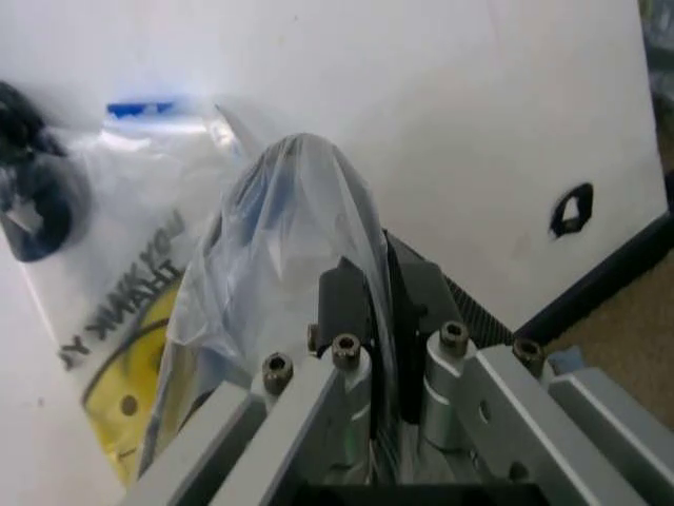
Which is the far one, the surface at x=431, y=325 or the surface at x=409, y=66? Reply in plain English.
The surface at x=409, y=66, I'd say.
How distant is the surface at x=223, y=170 from the surface at x=409, y=66? Reply in plain English.
Roughly 7.5 inches in a straight line.
Depth reading at the surface at x=198, y=435? Reply in plain English.
2.6 inches, roughly.
